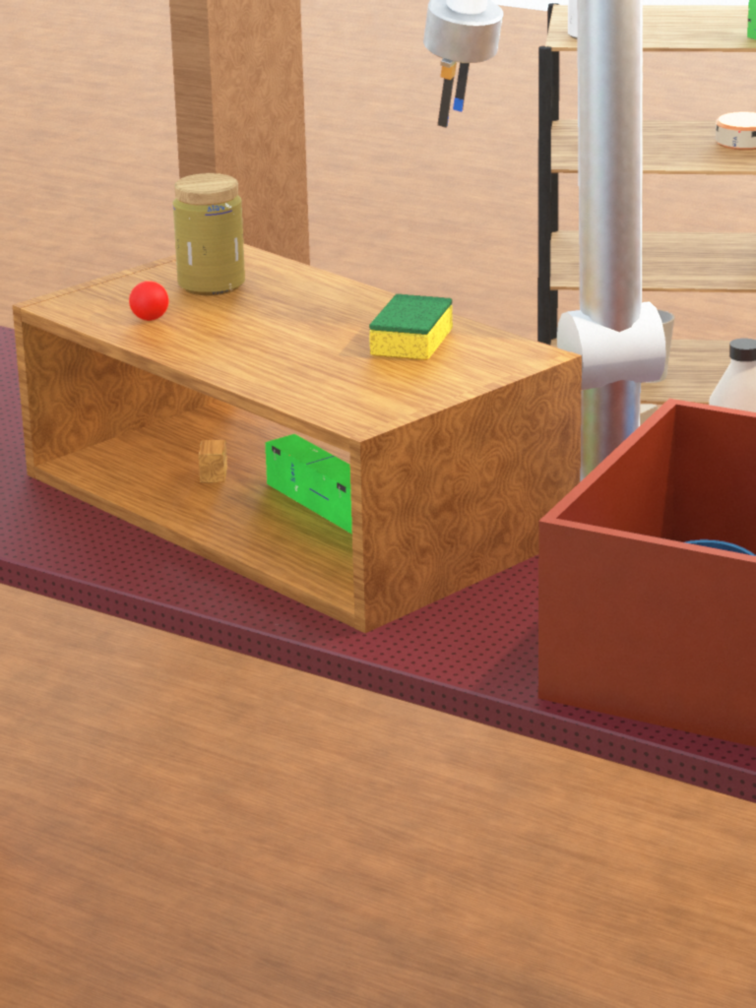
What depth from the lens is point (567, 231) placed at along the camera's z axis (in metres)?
3.89

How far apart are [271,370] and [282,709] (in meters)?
1.32

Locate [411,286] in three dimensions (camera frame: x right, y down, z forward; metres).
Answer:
(0.071, -0.456, 5.274)

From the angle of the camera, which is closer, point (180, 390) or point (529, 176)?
point (180, 390)

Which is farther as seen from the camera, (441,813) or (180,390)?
(441,813)

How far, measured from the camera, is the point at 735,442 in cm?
232.4

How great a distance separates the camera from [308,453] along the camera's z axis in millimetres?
2526

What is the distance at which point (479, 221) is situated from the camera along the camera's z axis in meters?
5.66

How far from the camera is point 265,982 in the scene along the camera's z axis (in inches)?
118.87

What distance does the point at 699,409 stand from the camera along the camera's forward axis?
232.9cm

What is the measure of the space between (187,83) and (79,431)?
1404mm

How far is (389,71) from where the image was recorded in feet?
22.57

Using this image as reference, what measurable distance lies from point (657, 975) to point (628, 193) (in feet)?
3.54

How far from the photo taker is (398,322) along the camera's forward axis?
240.3cm

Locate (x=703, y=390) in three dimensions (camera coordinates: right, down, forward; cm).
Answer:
(48.7, -17.0, 375.6)

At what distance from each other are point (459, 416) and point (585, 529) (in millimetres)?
253

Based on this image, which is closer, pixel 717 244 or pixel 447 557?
pixel 447 557
